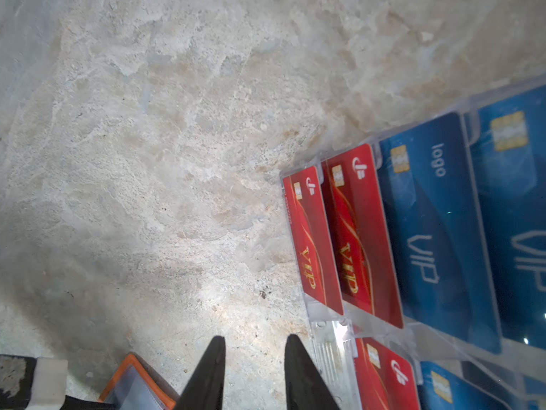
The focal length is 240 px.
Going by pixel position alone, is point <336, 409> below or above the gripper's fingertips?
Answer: In the photo, point <336, 409> is below the gripper's fingertips.
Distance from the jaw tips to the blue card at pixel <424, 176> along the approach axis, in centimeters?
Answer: Something like 3.4 cm.
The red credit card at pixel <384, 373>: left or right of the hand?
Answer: Looks like right.
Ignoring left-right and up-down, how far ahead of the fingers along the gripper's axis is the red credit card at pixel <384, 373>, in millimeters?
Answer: 19 mm in the pointing direction.
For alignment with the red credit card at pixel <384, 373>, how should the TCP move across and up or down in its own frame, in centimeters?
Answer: Move the gripper 7.6 cm right and 4.7 cm down.
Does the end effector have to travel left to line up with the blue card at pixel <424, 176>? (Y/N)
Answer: N
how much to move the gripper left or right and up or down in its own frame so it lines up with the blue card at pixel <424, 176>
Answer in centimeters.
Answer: To center the blue card at pixel <424, 176> on the tool axis, the gripper moves 7.5 cm right and 5.5 cm up.
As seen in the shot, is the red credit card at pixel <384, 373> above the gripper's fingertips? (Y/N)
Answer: N.
